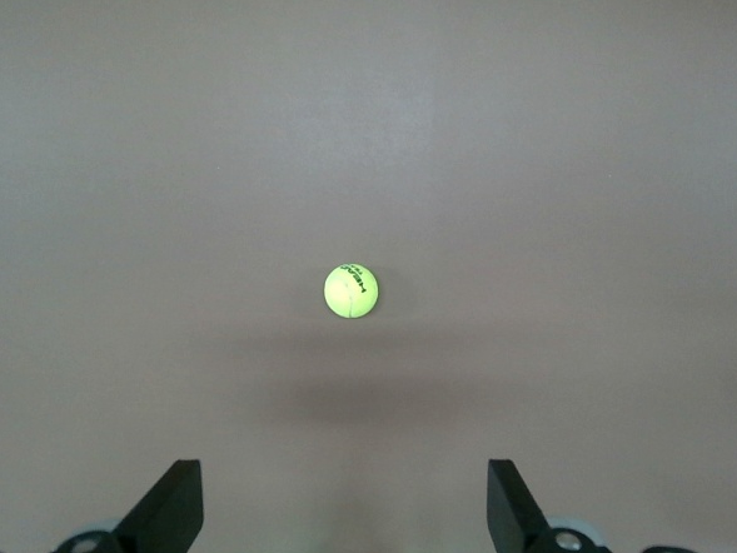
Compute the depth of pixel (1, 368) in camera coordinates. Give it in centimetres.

It's about 66.5 centimetres away.

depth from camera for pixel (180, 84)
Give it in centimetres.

The depth is 60.1 centimetres.

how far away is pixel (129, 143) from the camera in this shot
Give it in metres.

Its depth is about 0.614 metres.

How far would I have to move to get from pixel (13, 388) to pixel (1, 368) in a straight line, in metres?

I'd say 0.031 metres.

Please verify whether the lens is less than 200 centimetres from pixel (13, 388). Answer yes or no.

yes

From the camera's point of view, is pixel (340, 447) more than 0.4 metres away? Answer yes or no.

yes

